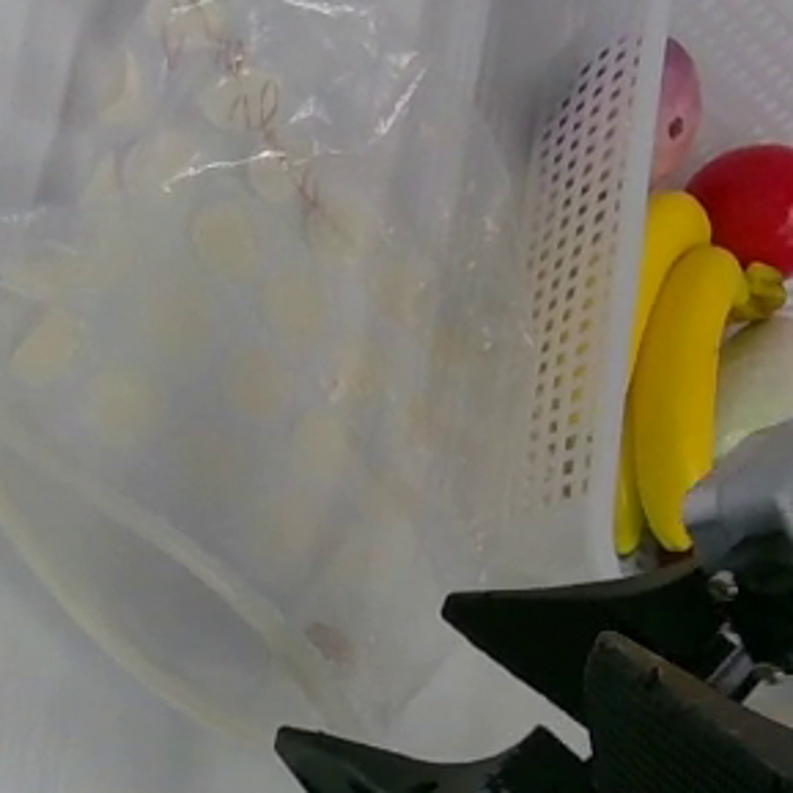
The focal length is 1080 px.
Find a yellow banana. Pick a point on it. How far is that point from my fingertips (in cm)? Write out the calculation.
Where the fingertips would meet: at (273, 660), depth ≈ 14.9 cm
Yellow banana: at (670, 412), depth ≈ 50.1 cm
Forward = object depth − fingertip depth = 50.1 − 14.9 = 35.2 cm
Right of the fingertips ≈ 18.2 cm
Down from the fingertips ≈ -7.4 cm
Total distance = √(forward² + right² + down²) = √(35.2² + 18.2² + (-7.4)²) = 40.3 cm
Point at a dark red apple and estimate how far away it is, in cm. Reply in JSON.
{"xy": [761, 193], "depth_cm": 57.1}
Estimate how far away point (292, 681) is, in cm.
44.3
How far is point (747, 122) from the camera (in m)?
0.61
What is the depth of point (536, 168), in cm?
53.8
